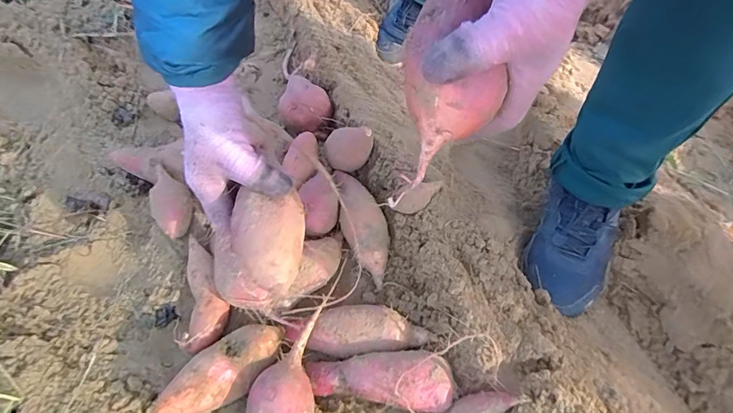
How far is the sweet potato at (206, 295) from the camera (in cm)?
45.4
